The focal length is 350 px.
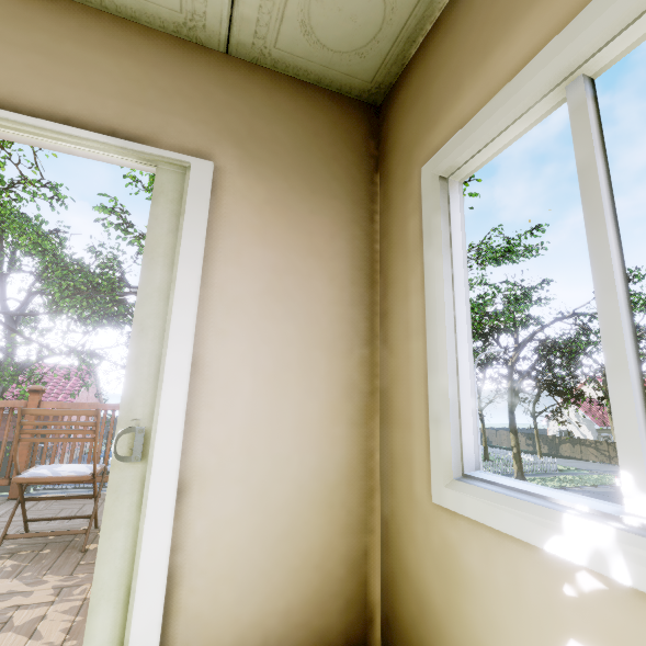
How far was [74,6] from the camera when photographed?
1584 mm

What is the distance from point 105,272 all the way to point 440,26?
43.6 feet

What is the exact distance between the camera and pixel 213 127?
1715mm

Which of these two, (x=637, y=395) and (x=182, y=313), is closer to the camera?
(x=637, y=395)

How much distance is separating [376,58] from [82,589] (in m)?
3.25

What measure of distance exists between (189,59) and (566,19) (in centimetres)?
161

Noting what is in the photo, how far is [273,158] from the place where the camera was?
1.80m

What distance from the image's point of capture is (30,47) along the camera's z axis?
58.3 inches

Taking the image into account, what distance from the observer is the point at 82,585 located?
6.34 feet

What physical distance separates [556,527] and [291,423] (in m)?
1.00

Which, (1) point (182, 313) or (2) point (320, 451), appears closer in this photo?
(1) point (182, 313)

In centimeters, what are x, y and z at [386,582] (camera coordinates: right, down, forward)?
(27, 113, 153)

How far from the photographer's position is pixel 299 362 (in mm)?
1640

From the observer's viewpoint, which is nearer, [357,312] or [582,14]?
[582,14]

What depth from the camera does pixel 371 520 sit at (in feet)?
5.30

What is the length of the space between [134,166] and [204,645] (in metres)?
2.02

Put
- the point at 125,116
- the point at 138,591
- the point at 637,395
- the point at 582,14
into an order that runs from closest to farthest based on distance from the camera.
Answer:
the point at 637,395 → the point at 582,14 → the point at 138,591 → the point at 125,116

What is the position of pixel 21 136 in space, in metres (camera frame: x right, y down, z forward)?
(-1.24, -0.77, 1.42)

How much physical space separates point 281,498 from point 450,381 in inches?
33.8

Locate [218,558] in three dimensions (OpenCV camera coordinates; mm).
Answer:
(-410, 924, 1365)

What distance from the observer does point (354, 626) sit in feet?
4.91

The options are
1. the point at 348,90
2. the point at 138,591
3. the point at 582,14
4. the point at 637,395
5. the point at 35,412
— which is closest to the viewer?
the point at 637,395

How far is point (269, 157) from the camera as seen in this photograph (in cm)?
180
